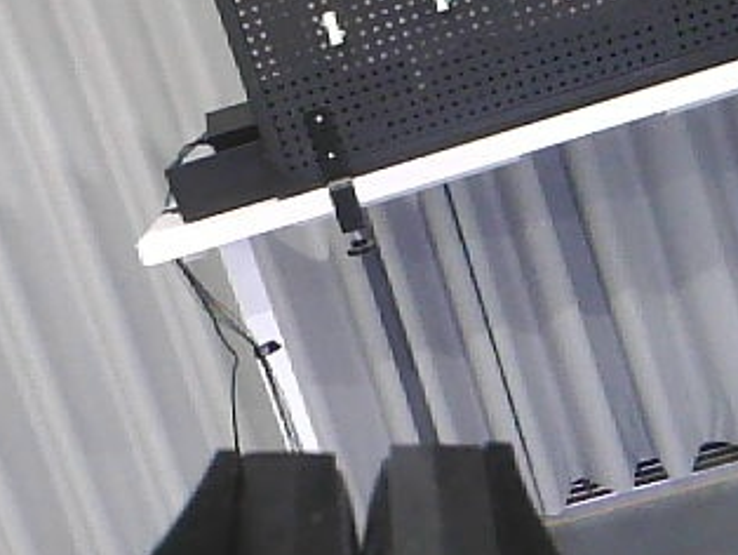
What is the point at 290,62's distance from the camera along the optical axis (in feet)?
4.250

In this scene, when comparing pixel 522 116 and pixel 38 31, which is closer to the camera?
pixel 522 116

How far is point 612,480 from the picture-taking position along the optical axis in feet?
6.987

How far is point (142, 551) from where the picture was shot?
84.87 inches

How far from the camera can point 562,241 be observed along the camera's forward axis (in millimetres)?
2033

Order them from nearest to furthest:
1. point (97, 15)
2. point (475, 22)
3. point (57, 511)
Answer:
point (475, 22), point (97, 15), point (57, 511)

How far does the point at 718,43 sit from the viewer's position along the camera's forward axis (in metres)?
1.293

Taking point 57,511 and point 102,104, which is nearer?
point 102,104

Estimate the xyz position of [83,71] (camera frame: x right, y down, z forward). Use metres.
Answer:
(-0.494, -0.357, 1.997)

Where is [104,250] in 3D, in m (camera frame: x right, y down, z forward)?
(-0.466, -0.048, 2.045)

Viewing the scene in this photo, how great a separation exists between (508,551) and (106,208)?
2017 mm

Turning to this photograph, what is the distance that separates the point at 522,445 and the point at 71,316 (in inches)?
33.02

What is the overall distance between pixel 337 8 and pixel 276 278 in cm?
84.7

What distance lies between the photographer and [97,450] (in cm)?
212.1

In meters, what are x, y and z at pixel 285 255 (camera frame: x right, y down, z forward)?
(-0.148, -0.040, 2.057)

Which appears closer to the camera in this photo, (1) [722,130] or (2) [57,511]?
(1) [722,130]

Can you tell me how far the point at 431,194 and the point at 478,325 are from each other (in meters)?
0.254

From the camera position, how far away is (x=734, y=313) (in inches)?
80.58

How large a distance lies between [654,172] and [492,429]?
52.7cm

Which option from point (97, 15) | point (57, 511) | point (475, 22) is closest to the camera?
point (475, 22)

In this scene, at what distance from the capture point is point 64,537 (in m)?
2.184

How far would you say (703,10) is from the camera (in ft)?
4.213

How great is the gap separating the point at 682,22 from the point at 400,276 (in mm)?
860
